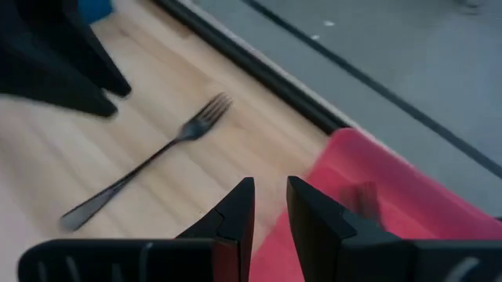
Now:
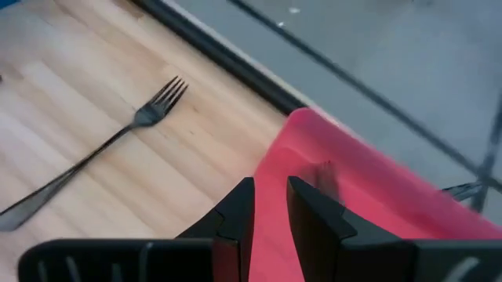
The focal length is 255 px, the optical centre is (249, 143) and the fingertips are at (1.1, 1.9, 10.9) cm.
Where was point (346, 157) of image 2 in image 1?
[389, 178]
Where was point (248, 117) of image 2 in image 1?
[289, 135]
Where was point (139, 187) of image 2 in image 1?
[182, 198]
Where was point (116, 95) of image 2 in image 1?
[165, 110]
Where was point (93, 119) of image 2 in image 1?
[144, 132]
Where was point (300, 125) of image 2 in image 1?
[342, 145]
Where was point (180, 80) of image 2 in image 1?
[225, 96]
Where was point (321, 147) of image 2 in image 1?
[363, 168]
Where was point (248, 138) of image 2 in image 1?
[288, 156]
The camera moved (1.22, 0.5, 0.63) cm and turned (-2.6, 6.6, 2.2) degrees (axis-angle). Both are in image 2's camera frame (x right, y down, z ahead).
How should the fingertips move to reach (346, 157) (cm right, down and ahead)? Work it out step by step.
In image 1: (389, 178)
Lens distortion: small
With the camera's turn undone = (389, 178) rotated by (2.6, -6.6, -2.2) degrees = (353, 160)
Shift in x = 353 − 346 = 7 px, too small to triangulate
Estimated depth ≈ 26.7 cm
Right of the camera = (x − centre x) × depth ÷ focal length = (346 − 249) × 26.7 ÷ 255 = 10.2 cm
Down from the camera = (y − centre y) × depth ÷ focal length = (157 − 143) × 26.7 ÷ 255 = 1.5 cm
From the fingertips = (right, down, depth) − fingertips = (10.2, 1.5, 26.7) − (1.1, 1.9, 10.9) = (9.1, -0.4, 15.8) cm
Would closing now pinch that exact spot? no
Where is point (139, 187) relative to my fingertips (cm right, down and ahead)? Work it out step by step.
In image 1: (182, 198)
Lens distortion: small, but the parallax is too slight for a reliable depth
Estimated depth ≈ 24.4 cm
Right of the camera = (x − centre x) × depth ÷ focal length = (139 − 249) × 24.4 ÷ 255 = -10.5 cm
Down from the camera = (y − centre y) × depth ÷ focal length = (187 − 143) × 24.4 ÷ 255 = 4.2 cm
From the fingertips = (right, down, depth) − fingertips = (-10.5, 4.2, 24.4) − (1.1, 1.9, 10.9) = (-11.6, 2.3, 13.5) cm
Would closing now pinch that exact spot? no
